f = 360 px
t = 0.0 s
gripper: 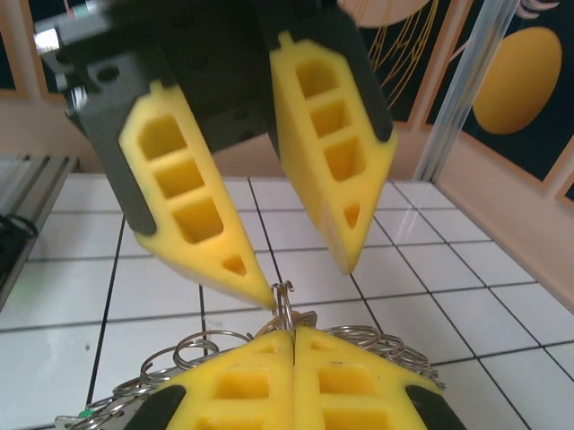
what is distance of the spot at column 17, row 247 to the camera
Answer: 41.8 cm.
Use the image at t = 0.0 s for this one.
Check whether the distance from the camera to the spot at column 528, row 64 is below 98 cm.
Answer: Yes.
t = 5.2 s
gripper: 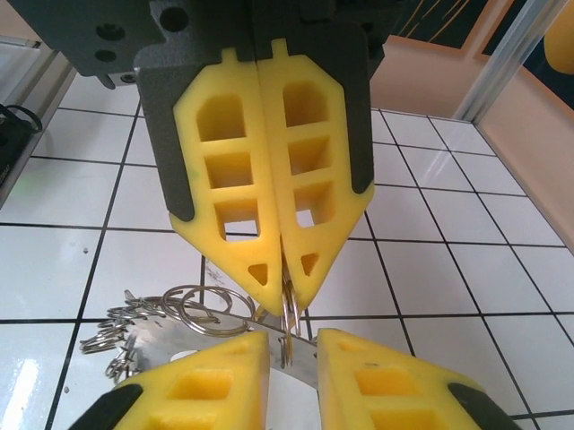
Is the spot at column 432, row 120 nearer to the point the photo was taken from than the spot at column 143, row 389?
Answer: No.
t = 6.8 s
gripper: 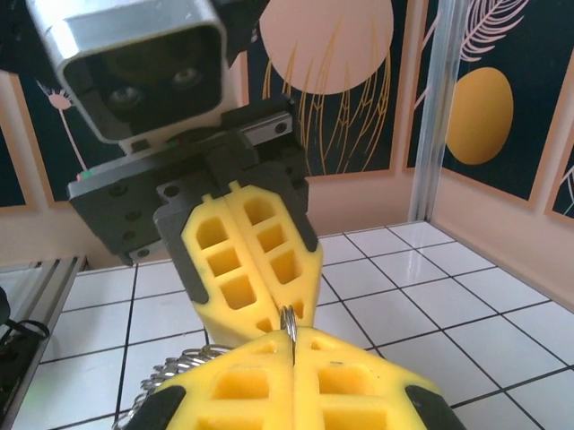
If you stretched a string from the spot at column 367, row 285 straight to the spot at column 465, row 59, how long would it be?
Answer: 47.9 cm.
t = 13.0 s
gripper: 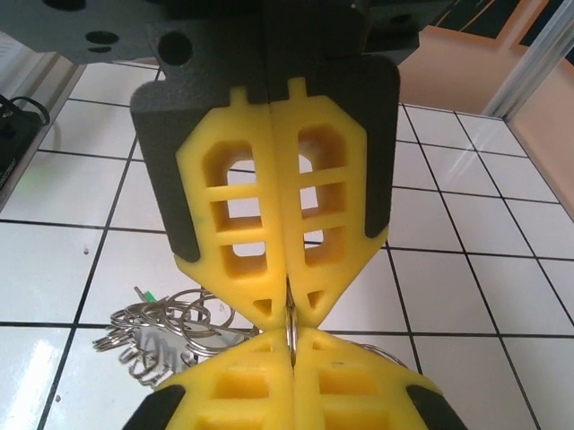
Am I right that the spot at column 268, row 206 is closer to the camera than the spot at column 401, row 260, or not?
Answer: Yes.
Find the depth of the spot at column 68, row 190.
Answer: 36.9 cm.
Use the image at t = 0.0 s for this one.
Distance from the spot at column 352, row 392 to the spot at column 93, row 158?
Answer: 67.7 cm.
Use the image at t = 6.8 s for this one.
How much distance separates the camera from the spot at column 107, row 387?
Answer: 39.1 cm.
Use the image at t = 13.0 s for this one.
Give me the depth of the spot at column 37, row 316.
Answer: 28.7 cm.
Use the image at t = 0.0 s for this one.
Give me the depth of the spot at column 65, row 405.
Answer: 29.4 cm.
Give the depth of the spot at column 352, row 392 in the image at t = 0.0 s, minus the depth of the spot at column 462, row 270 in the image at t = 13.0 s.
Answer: -33.1 cm.
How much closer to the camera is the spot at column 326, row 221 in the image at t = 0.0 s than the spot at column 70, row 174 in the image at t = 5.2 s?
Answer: 29.0 cm.
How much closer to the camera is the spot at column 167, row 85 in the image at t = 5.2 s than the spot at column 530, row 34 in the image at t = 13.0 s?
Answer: 50.9 cm.
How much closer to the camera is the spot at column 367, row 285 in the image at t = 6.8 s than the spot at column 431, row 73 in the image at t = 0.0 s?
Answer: 12.6 cm.
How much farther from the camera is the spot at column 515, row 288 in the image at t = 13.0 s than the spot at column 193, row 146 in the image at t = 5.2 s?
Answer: 32.2 cm.
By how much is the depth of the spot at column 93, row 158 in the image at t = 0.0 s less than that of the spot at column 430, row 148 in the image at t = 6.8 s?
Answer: 14.0 cm.
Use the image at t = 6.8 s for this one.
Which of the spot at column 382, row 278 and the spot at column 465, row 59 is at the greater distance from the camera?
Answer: The spot at column 465, row 59.
